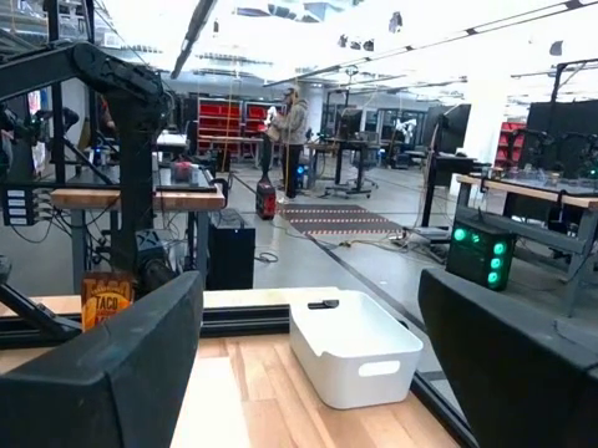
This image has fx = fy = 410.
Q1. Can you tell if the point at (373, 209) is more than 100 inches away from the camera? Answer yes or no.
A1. Yes

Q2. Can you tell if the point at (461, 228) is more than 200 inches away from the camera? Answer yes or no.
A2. No

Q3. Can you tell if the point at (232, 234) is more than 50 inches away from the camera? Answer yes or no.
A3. Yes

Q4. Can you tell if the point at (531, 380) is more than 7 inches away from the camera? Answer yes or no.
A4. No

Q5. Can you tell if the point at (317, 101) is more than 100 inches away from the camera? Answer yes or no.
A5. Yes

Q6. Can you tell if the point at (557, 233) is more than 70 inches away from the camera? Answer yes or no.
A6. Yes

